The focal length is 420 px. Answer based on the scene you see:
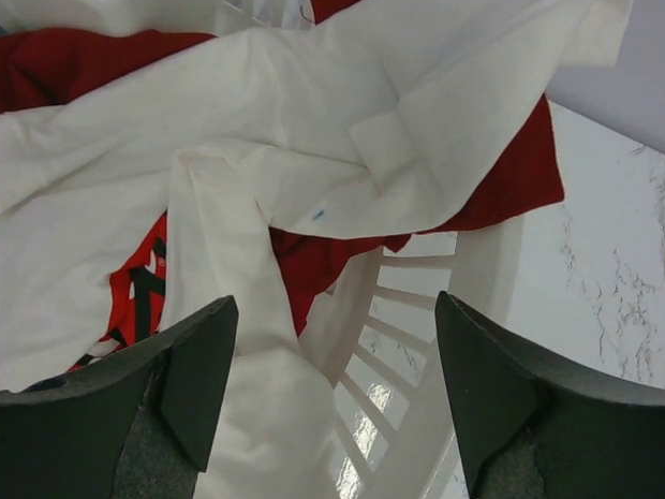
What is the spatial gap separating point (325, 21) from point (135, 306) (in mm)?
185

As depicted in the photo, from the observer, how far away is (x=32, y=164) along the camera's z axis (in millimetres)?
232

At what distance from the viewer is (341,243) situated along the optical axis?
264mm

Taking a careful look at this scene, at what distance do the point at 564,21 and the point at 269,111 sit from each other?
156 mm

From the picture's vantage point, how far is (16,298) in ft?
0.71

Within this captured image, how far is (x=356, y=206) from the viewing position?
20.9cm

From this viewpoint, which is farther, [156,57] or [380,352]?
[380,352]

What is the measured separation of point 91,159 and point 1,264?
0.242ft

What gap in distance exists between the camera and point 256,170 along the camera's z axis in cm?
24.1

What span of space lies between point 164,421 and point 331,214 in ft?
0.47

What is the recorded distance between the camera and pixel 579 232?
35.3 centimetres

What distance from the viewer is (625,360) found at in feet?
1.17

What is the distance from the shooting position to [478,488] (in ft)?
0.34

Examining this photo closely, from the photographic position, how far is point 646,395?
0.06 metres

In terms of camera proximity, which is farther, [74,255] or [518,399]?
[74,255]

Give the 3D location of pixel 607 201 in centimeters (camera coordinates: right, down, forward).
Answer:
(23.9, -4.2, 35.8)

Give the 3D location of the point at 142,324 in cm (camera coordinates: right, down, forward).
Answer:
(-10.2, 4.0, 22.5)

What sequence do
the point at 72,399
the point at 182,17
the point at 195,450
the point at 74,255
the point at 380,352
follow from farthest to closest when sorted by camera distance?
the point at 380,352 → the point at 182,17 → the point at 74,255 → the point at 195,450 → the point at 72,399

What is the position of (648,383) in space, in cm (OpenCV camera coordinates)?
(27.6, 11.7, 35.8)

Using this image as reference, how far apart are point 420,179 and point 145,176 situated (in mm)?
160

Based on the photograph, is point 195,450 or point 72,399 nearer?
point 72,399

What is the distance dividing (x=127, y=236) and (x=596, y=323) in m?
0.37

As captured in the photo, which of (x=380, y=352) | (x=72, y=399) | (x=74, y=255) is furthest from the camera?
(x=380, y=352)
